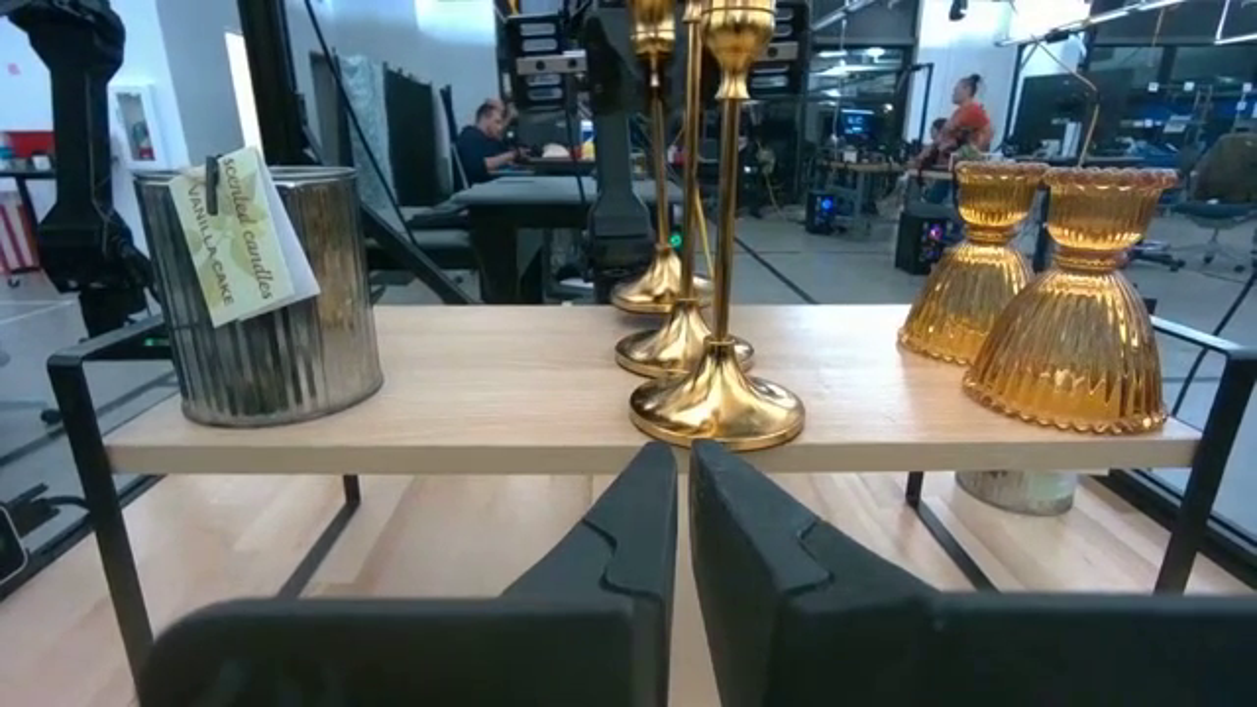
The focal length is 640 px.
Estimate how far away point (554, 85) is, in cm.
40.6
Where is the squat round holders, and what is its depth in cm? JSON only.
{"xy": [256, 291], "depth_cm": 22.2}
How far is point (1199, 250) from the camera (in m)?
4.951
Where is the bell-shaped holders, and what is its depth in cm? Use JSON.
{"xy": [1075, 305], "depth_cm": 24.0}
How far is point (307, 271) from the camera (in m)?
0.226
